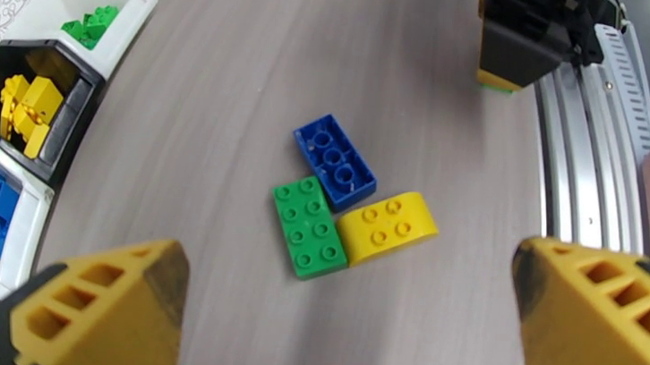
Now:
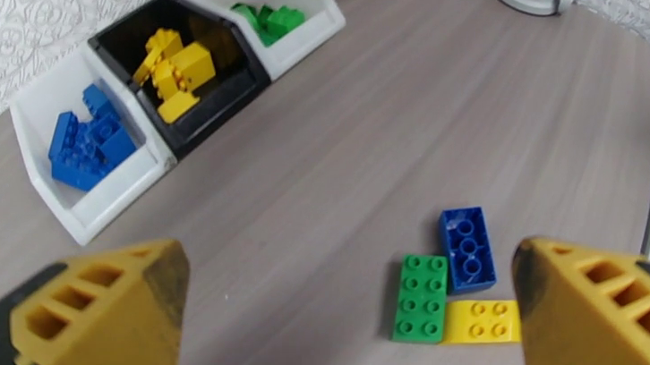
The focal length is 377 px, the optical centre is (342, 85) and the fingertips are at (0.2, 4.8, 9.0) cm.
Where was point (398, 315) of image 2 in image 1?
[291, 251]
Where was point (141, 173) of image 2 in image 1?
[31, 216]
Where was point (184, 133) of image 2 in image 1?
[50, 162]
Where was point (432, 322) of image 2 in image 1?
[328, 245]
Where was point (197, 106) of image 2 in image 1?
[51, 132]
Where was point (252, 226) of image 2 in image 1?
[135, 222]
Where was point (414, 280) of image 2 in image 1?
[291, 210]
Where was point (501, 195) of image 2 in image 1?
[352, 96]
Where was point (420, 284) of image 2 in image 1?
[298, 211]
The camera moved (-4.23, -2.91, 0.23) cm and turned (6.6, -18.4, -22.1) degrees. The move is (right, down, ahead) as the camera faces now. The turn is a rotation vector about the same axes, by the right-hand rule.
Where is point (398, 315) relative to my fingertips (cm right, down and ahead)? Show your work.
Same point in image 1: (291, 251)
Lens distortion: too large to triangulate
Estimated depth ~ 20.5 cm
Right of the camera ~ 3.6 cm
Down from the camera ~ 14.9 cm
From the fingertips = (right, down, depth) - fingertips = (3.6, 14.9, 20.5) - (0.2, 4.8, 9.0) = (3.4, 10.1, 11.5) cm
Between the fingers? no
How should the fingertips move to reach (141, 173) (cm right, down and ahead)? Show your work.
Same point in image 1: (31, 216)
Lens distortion: too large to triangulate
Estimated depth ~ 26.7 cm
Right of the camera ~ -16.6 cm
Down from the camera ~ 7.2 cm
From the fingertips = (right, down, depth) - fingertips = (-16.6, 7.2, 26.7) - (0.2, 4.8, 9.0) = (-16.8, 2.4, 17.7) cm
Between the fingers? no
